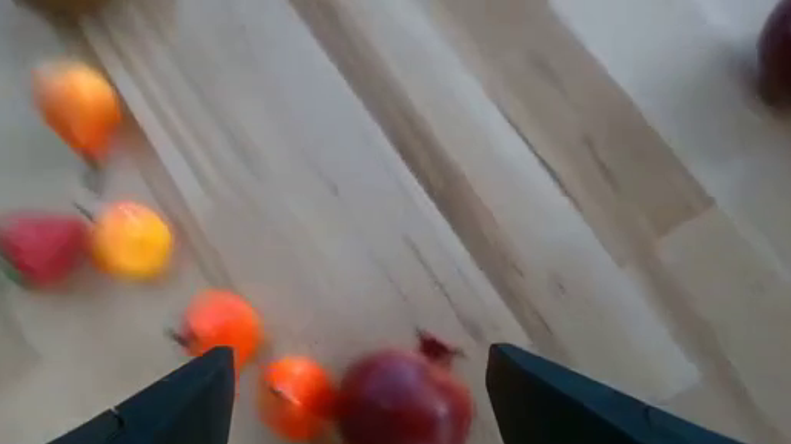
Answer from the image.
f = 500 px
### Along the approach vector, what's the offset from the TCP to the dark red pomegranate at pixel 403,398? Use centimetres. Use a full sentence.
The along-axis distance from the fingertips to the dark red pomegranate at pixel 403,398 works out to 4.1 centimetres.

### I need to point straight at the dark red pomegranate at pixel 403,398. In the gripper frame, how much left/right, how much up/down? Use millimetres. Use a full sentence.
To line the gripper up with the dark red pomegranate at pixel 403,398 in its own frame, it should move 15 millimetres right and 37 millimetres down.

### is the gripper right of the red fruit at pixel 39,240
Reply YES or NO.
YES

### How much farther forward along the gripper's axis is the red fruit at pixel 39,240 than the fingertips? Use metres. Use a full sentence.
In the pointing direction, the distance still to close between the jaws and the red fruit at pixel 39,240 is 0.099 metres.

